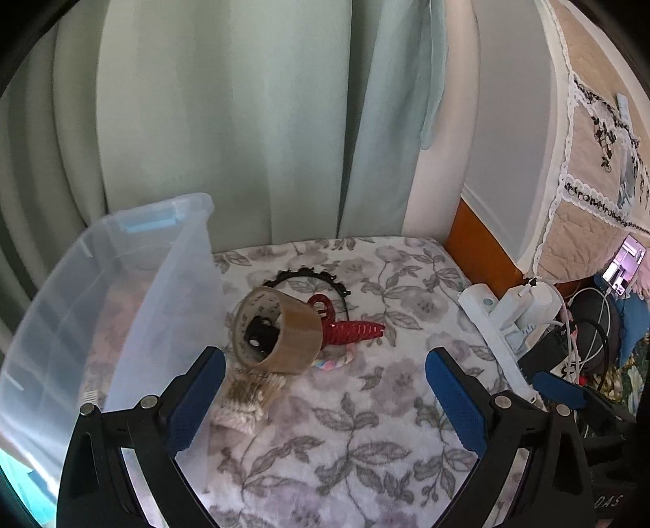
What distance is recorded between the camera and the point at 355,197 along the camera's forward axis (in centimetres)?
38.2

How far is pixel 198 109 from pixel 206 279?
21.6 centimetres

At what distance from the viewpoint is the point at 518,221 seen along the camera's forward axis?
25.6 cm

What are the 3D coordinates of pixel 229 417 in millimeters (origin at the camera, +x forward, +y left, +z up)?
(205, 91, -136)

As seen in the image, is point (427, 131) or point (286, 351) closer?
point (286, 351)

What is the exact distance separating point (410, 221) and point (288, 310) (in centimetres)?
34.0

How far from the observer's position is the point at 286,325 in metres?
0.223

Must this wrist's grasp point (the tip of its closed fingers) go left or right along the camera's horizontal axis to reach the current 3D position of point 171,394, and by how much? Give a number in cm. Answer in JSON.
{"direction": "left", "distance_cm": 5.3}

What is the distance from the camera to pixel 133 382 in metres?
0.096

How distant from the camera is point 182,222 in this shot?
26.2 cm

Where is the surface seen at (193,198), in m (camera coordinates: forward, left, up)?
(0.245, 0.144, 0.090)

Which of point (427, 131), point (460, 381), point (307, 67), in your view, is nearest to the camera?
point (460, 381)

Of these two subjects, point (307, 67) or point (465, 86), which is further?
point (465, 86)

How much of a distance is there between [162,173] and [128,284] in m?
0.177

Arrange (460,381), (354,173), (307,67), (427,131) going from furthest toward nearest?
(354,173) → (427,131) → (307,67) → (460,381)

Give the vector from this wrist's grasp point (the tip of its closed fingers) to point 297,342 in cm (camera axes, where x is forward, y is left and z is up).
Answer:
(10.2, 2.3, -2.6)

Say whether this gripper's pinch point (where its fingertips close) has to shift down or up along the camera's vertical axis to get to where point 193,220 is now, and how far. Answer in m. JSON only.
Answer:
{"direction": "up", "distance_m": 0.088}

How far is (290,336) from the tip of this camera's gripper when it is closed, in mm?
101

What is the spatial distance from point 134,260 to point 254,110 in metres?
0.265

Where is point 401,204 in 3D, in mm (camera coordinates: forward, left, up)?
(429, -144, 135)

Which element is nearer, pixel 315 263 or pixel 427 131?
pixel 427 131

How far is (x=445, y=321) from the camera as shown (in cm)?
32.0

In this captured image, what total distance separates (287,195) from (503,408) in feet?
1.167

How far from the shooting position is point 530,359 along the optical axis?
8.12 inches

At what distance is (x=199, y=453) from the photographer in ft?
0.592

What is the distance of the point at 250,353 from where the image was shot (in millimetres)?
254

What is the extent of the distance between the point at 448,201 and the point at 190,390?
485 millimetres
